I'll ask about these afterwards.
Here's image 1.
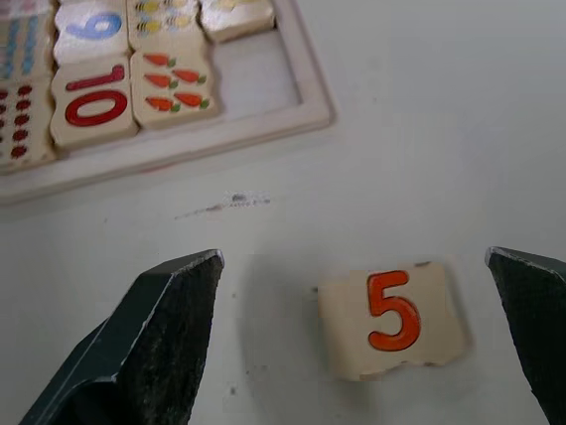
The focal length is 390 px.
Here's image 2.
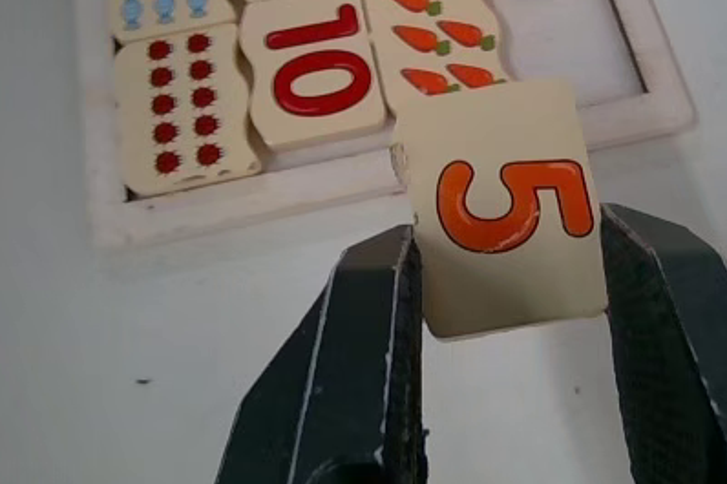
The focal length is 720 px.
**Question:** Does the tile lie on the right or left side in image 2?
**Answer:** Right

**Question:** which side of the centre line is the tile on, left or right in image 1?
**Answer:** Left

